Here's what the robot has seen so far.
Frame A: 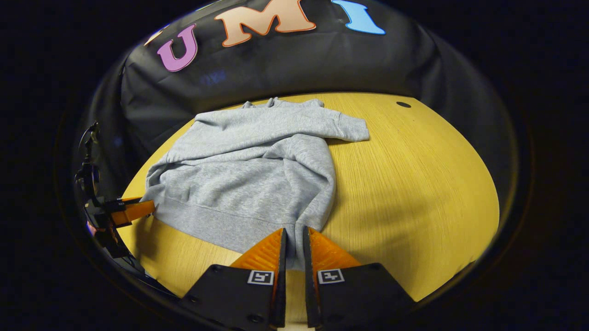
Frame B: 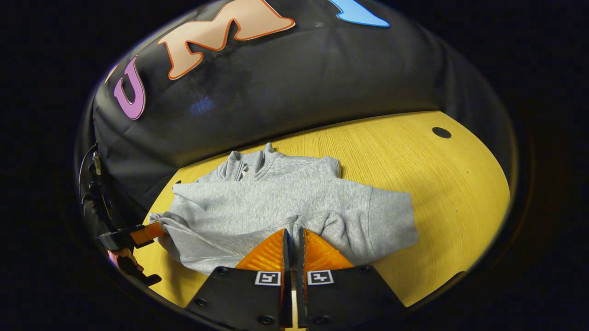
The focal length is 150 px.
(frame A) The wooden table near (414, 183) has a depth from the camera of 0.16 m.
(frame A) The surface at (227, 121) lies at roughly 0.35 m from the camera.
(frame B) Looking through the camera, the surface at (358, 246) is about 0.13 m away.
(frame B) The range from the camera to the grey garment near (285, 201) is 0.20 m.
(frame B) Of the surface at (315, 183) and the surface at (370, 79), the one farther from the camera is the surface at (370, 79).
